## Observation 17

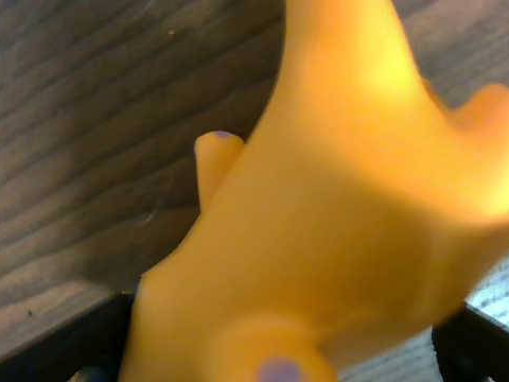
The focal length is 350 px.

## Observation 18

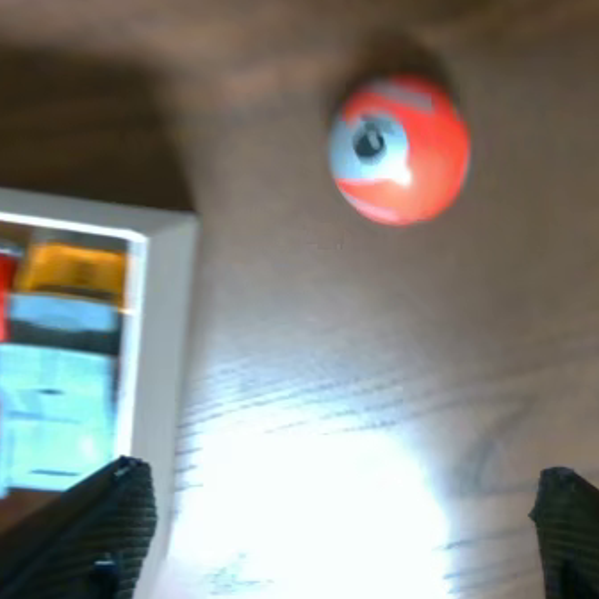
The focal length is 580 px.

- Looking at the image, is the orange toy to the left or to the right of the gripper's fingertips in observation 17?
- right
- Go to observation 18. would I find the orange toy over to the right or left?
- right
